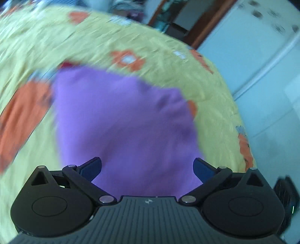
range to the spot at [145, 230]:
4 centimeters
range to the spot at [212, 180]:
7 centimeters
range to the spot at [175, 21]:
303 centimeters
range to the spot at [220, 46]:
97 centimeters
range to the spot at [79, 184]:
7 centimeters
range to the spot at [186, 77]:
41 centimeters
viewer distance to the spot at [102, 193]:
7 centimeters
dist the spot at [212, 180] to the spot at [175, 21]:
424 centimeters
